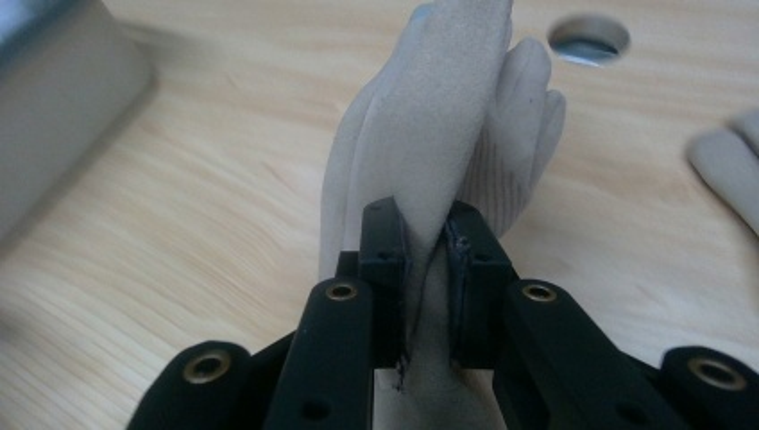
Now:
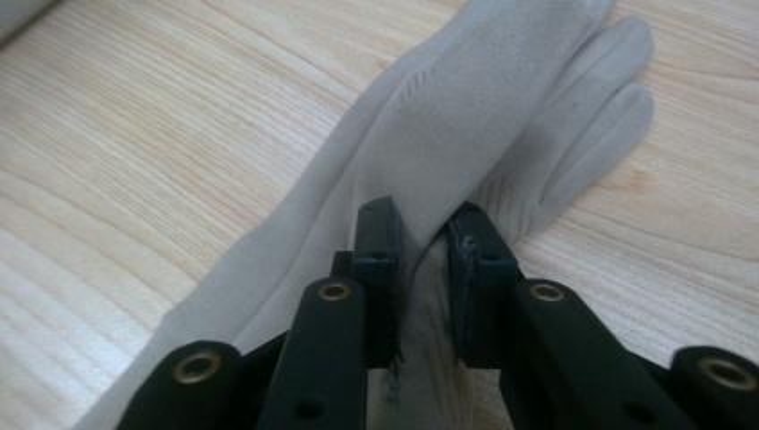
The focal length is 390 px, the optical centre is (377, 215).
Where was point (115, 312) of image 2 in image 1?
[124, 318]
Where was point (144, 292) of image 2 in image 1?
[138, 306]
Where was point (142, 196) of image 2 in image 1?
[137, 257]
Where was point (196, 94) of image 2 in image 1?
[165, 196]
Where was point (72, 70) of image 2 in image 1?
[101, 193]
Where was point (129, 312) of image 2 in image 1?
[131, 317]
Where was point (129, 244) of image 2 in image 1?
[131, 283]
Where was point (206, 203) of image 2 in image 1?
[170, 256]
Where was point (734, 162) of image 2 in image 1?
hidden
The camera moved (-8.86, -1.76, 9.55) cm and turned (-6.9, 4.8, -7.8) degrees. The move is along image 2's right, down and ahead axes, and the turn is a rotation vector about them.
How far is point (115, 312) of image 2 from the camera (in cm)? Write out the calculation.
In image 1: (124, 318)
Lens distortion: small
With the camera's turn undone = (124, 318) rotated by (6.9, -4.8, 7.8) degrees = (71, 235)
Parallax in y = 235 - 312 = -77 px
Pixels from centre = 235 - 215 = 20 px
Depth = (focal length * move down - pixels from centre * move ahead) / parallax = (390 * (-1.76) - 20 * 9.55) / (-77) = (-686.4 - 191) / (-77) = -877.4 / (-77) = 11.4 cm
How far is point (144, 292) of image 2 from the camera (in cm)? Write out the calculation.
In image 1: (138, 306)
Lens distortion: small
With the camera's turn undone = (138, 306) rotated by (6.9, -4.8, 7.8) degrees = (87, 225)
Parallax in y = 225 - 292 = -67 px
Pixels from centre = 225 - 215 = 10 px
Depth = (focal length * move down - pixels from centre * move ahead) / parallax = (390 * (-1.76) - 10 * 9.55) / (-67) = (-686.4 - 95.5) / (-67) = -781.9 / (-67) = 11.7 cm
